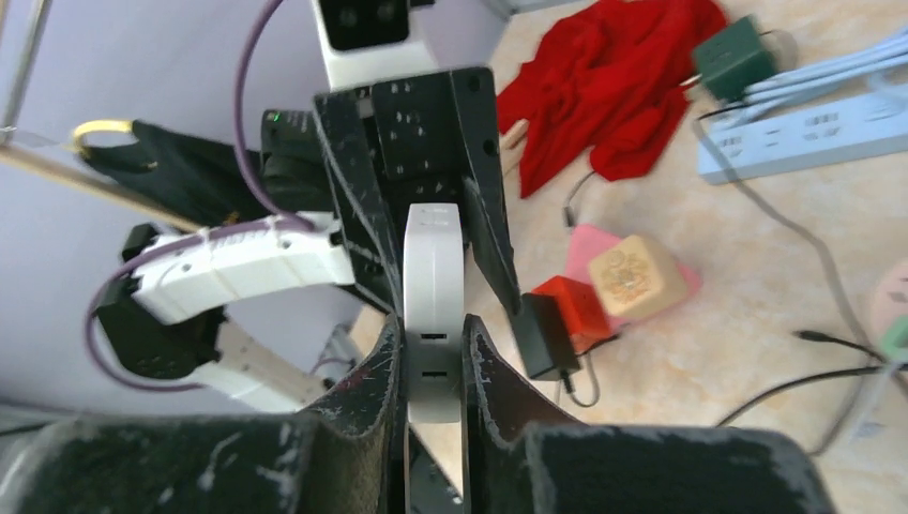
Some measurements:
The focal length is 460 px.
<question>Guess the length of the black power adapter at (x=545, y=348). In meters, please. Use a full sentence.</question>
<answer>The longest side of the black power adapter at (x=545, y=348) is approximately 0.077 m.</answer>
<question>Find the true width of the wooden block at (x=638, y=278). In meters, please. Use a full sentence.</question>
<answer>Width-wise, the wooden block at (x=638, y=278) comes in at 0.070 m.</answer>
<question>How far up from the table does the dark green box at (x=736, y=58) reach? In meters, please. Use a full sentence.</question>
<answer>The dark green box at (x=736, y=58) rises 0.058 m from the table.</answer>
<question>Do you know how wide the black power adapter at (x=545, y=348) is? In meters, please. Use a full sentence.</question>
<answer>The true width of the black power adapter at (x=545, y=348) is 0.048 m.</answer>
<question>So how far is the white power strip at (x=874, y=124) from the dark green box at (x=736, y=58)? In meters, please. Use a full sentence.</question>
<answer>The segment joining the white power strip at (x=874, y=124) and the dark green box at (x=736, y=58) has a length of 0.127 m.</answer>
